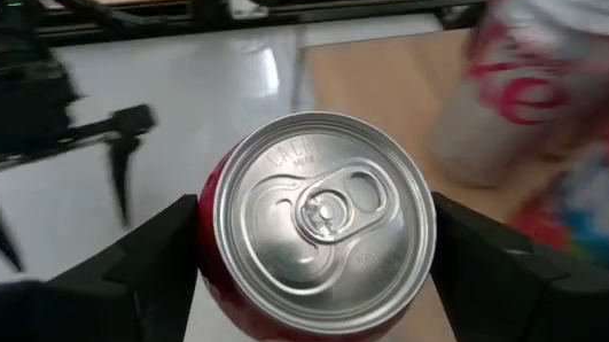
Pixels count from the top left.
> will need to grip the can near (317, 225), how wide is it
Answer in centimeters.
6.1 cm
